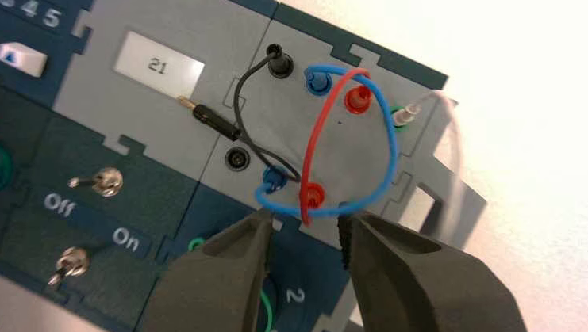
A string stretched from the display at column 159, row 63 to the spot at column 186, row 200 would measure 8 cm.
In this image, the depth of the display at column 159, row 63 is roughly 19 cm.
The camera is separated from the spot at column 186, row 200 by 19 cm.
